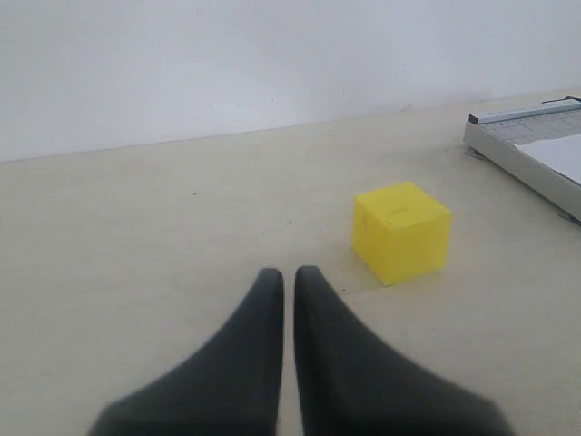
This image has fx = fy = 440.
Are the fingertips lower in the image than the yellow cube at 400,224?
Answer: yes
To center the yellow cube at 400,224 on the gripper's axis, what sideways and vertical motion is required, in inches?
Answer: 3.9 inches to the right, then 3.1 inches down
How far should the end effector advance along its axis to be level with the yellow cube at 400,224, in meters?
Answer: 0.227 meters
